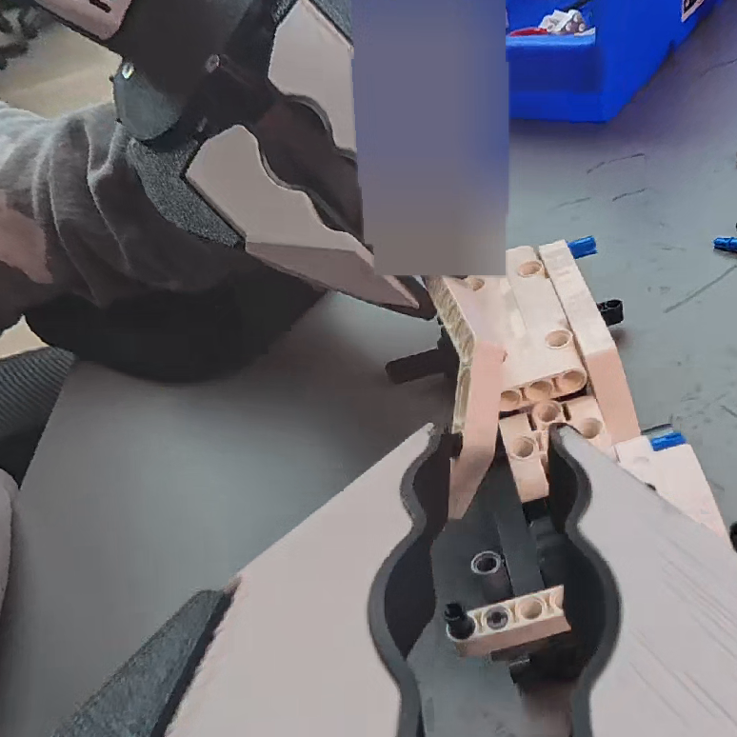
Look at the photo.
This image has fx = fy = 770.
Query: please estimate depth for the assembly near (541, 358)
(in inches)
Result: I'd say 7.2 in.
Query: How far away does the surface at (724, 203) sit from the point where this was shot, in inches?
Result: It's 14.9 in away.
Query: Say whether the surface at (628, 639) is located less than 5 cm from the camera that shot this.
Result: no
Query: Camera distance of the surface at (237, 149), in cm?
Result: Close to 25.6 cm.
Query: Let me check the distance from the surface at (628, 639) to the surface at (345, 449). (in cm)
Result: Around 24.4 cm, point to point.
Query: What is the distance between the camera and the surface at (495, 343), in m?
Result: It's about 0.176 m away.
